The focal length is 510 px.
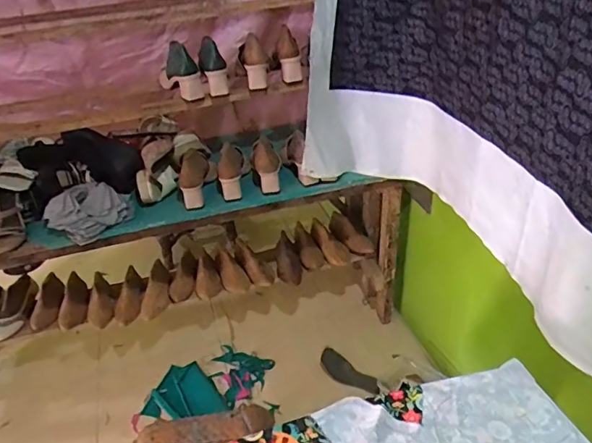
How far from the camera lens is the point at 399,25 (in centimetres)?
120.6

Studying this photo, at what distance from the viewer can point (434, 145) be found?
1.246m

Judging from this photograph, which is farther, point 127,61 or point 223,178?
point 127,61

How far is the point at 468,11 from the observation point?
1.014 m

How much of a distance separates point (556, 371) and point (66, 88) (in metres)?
1.405

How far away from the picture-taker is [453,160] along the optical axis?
1207mm

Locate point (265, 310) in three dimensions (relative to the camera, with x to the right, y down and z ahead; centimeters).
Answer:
(-11.1, 32.2, 183.0)

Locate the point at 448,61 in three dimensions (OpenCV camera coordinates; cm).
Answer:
(33.3, -34.9, 111.5)

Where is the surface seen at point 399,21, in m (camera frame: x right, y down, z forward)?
(0.243, -0.472, 1.201)

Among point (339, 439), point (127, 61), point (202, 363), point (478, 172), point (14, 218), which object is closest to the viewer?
point (339, 439)

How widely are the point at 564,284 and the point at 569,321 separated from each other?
0.193 ft

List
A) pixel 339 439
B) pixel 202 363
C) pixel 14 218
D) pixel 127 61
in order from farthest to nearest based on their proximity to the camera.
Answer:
pixel 202 363 > pixel 127 61 > pixel 14 218 > pixel 339 439

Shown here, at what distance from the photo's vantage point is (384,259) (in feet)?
5.126

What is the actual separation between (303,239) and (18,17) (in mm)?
987

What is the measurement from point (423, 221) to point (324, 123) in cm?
40.8

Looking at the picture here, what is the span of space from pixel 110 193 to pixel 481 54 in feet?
3.079

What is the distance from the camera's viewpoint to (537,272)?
2.979 ft

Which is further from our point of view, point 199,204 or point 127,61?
point 127,61

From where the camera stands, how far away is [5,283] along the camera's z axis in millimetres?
1567

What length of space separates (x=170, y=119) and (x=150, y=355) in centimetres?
84.0

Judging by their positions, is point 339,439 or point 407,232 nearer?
point 339,439

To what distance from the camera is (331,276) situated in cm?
181.2

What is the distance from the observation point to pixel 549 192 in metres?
0.859
